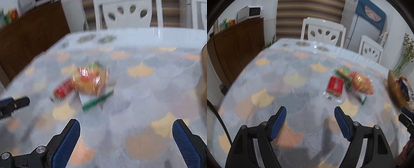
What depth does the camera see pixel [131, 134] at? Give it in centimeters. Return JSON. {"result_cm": 18.9}
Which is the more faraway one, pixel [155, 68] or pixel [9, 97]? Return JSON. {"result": "pixel [9, 97]"}
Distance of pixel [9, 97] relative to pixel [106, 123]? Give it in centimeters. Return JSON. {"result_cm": 33.9}
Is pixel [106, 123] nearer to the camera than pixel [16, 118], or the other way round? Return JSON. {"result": "pixel [106, 123]"}
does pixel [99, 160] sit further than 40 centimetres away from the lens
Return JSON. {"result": false}
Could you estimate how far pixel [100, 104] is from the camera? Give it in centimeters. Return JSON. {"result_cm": 25.2}
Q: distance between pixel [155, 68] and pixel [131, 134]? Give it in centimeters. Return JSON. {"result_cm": 16.3}
